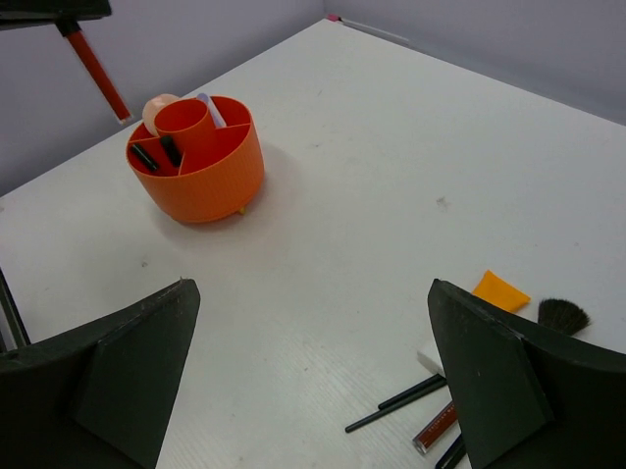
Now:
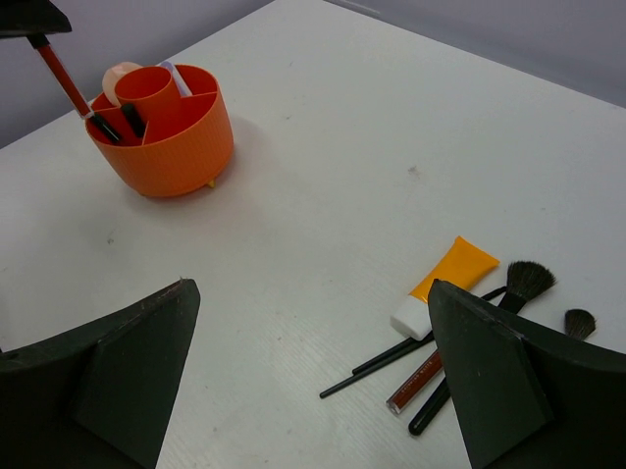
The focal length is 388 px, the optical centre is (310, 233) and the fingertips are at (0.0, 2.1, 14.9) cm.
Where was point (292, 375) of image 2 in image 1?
[318, 407]
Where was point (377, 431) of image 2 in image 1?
out of view
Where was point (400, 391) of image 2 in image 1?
[427, 430]
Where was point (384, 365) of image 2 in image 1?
[410, 401]
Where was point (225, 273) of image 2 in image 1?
[253, 300]
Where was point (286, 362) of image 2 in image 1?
[313, 393]
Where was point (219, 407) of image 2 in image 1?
[245, 436]
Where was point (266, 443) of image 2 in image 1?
out of view
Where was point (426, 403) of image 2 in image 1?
[453, 444]
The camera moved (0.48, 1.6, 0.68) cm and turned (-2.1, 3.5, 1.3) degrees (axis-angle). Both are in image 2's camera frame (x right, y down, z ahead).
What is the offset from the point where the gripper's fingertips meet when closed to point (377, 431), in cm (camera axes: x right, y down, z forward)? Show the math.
In image 1: out of view, so can't triangulate
Depth by eye ≈ 29.4 cm
Right of the camera = (x − centre x) × depth / focal length = (377 − 310) × 29.4 / 388 = 5.1 cm
Down from the camera = (y − centre y) × depth / focal length = (431 − 233) × 29.4 / 388 = 15.0 cm
Offset = (right, down, depth) − fingertips = (5.1, 15.0, 29.4) − (0.0, 2.1, 14.9) = (5.1, 12.9, 14.5) cm
Between the fingers? no
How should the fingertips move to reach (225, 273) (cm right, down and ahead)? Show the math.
In image 1: (253, 300)
Lens distortion: small
Corrected for the turn = (253, 300) rotated by (2.1, -3.5, -1.3) degrees = (230, 288)
Disparity in y = 288 − 273 = 15 px
Pixels from centre = 288 − 233 = 55 px
Depth = (focal length × move down − pixels from centre × move ahead) / disparity = (388 × 1.6 − 55 × 0.68) / 15 = (620.8 − 37.4) / 15 = 583.4 / 15 = 38.9 cm
Right of the camera = (x − centre x) × depth / focal length = (225 − 310) × 38.9 / 388 = -8.5 cm
Down from the camera = (y − centre y) × depth / focal length = (273 − 233) × 38.9 / 388 = 4.0 cm
Offset = (right, down, depth) − fingertips = (-8.5, 4.0, 38.9) − (0.0, 2.1, 14.9) = (-8.5, 1.9, 24.0) cm
Between the fingers? no
